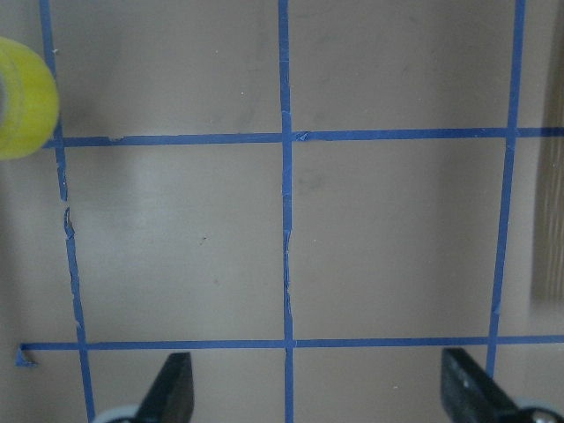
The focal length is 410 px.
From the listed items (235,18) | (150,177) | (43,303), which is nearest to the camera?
(235,18)

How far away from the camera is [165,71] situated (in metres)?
0.43

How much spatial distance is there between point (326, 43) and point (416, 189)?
0.18 metres

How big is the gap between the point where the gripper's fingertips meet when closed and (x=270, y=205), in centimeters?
30.2

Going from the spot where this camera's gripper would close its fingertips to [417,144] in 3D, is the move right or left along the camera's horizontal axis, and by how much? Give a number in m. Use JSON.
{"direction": "right", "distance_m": 0.131}

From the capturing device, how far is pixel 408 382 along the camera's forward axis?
0.50 meters

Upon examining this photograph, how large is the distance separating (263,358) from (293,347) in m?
0.04

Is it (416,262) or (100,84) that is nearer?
(100,84)

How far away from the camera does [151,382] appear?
0.50 meters

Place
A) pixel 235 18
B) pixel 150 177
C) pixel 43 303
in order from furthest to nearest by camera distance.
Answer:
pixel 43 303
pixel 150 177
pixel 235 18

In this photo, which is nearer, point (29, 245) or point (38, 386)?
point (29, 245)

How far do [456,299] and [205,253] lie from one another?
0.29 m

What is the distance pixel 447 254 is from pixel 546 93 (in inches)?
7.77

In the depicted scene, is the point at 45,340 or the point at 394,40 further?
the point at 45,340

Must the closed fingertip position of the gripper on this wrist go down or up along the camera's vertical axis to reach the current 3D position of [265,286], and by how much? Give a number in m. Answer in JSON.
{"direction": "down", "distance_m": 0.029}

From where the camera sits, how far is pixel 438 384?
49.7 cm

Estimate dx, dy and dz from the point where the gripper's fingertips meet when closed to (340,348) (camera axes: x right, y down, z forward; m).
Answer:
(0.056, 0.106, 0.328)

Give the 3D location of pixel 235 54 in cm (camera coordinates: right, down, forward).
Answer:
(-5.0, -16.2, 42.2)

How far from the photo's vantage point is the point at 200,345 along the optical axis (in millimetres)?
490

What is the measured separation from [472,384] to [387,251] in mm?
348

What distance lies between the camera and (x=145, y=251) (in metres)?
0.47

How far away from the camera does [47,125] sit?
1.230 feet

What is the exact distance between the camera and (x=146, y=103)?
0.43m

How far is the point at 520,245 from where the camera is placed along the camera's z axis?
0.46 m

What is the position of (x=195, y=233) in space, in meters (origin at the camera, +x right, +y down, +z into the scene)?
(-0.100, 0.024, 0.461)

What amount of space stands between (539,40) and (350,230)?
27.4 centimetres

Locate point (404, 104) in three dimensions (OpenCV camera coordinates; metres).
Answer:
(0.127, -0.113, 0.430)
